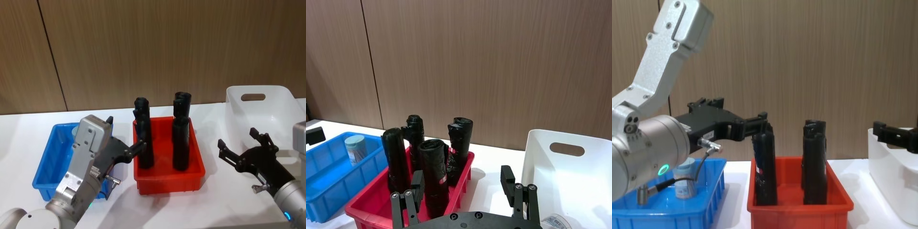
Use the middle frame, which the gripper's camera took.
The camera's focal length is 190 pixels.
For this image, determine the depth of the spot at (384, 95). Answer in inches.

27.1 inches, roughly.

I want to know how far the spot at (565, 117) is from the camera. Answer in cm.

The depth is 52.0 centimeters.

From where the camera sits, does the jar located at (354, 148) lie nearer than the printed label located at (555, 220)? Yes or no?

no

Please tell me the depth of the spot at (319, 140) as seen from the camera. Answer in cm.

It's about 22.7 centimeters away.

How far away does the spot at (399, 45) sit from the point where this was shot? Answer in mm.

Maybe 606 millimeters.

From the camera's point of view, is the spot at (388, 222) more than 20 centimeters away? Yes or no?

yes

